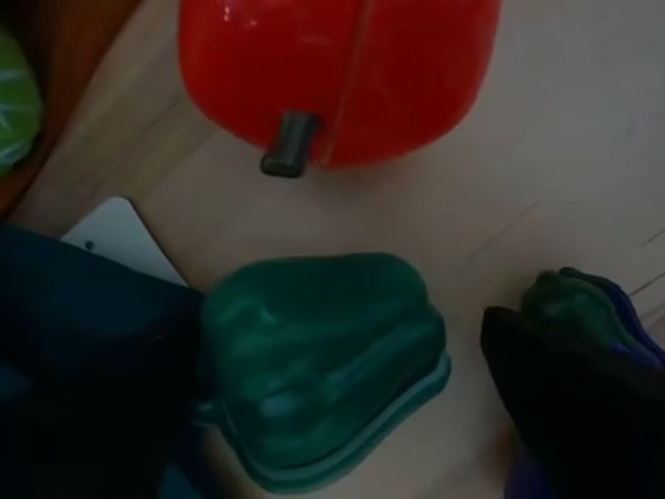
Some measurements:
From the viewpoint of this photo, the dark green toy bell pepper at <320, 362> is 82mm away.
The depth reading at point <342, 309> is 86mm.
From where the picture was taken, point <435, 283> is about 113mm away.
